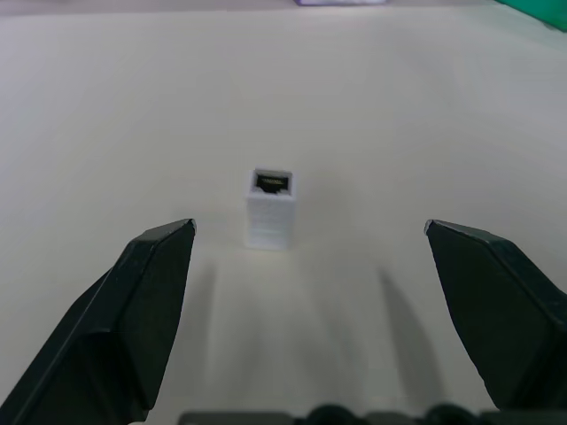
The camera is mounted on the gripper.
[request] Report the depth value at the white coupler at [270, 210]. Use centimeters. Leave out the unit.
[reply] 14.2
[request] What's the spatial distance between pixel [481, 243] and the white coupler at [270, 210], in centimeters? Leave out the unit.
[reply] 8.2
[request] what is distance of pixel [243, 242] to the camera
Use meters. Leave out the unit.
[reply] 0.157
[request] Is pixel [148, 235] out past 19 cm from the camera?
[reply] No.
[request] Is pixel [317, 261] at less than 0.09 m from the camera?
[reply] No.
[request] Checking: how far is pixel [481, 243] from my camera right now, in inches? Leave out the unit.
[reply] 3.0
